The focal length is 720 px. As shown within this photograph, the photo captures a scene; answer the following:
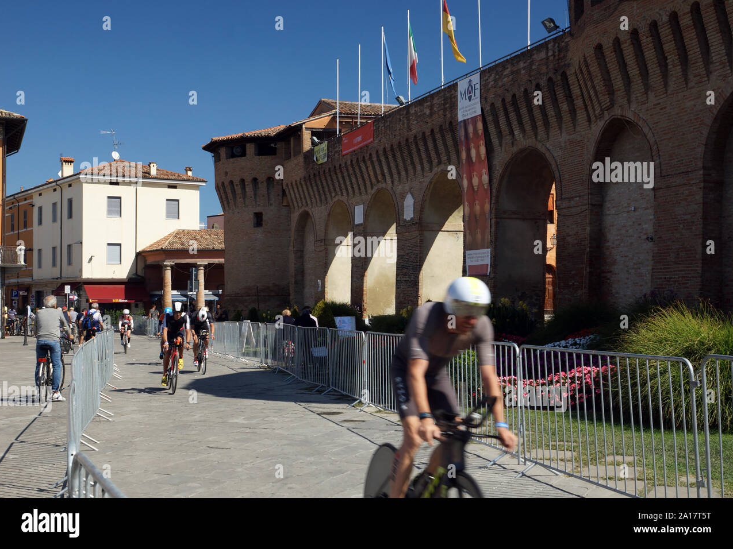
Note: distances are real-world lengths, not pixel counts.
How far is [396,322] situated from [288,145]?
1961 centimetres

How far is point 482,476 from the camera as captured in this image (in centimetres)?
713

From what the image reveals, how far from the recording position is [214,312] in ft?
141

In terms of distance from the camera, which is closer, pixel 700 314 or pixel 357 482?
pixel 357 482

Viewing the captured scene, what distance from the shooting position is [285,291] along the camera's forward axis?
141 ft

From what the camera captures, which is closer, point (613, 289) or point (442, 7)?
point (613, 289)

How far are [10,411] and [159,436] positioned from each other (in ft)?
11.6

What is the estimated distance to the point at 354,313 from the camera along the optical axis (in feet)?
98.7

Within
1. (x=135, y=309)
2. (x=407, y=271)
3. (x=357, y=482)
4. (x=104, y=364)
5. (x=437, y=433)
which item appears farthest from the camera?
(x=135, y=309)

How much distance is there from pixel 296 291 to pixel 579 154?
23.7 meters

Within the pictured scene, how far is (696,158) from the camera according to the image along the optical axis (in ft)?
50.8

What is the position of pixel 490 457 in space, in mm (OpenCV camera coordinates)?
(1378, 2038, 8008)

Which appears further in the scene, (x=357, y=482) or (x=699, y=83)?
(x=699, y=83)

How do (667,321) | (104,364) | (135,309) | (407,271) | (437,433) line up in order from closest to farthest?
(437,433), (667,321), (104,364), (407,271), (135,309)

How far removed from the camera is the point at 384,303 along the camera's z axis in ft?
110

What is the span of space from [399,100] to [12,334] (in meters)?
25.3

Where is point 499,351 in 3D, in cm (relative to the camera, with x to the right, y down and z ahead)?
(157, 92, 855)

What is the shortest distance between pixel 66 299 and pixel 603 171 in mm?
43070

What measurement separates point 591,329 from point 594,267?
322cm

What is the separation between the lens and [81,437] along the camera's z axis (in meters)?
8.55

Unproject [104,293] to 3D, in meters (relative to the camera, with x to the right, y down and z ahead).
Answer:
(-18.46, 1.36, 50.93)

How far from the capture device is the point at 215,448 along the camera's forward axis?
831 cm
